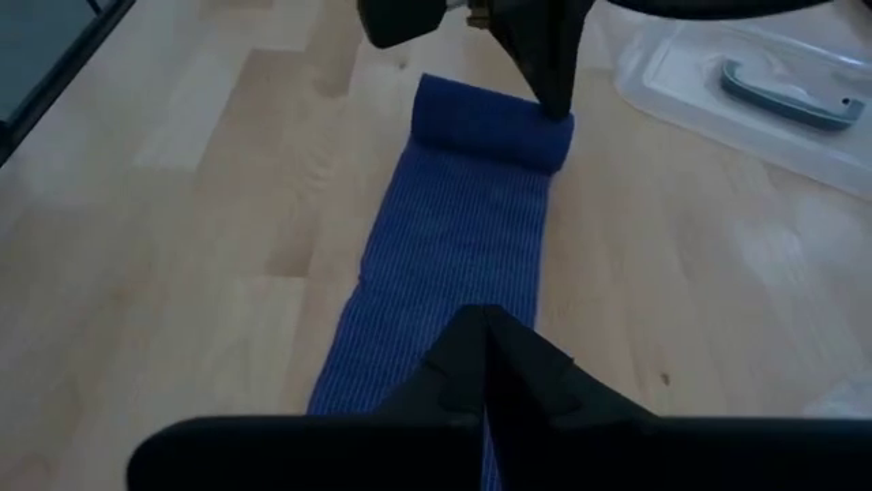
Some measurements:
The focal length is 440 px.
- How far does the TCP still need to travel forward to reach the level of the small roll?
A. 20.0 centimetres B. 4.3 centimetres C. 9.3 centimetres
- A
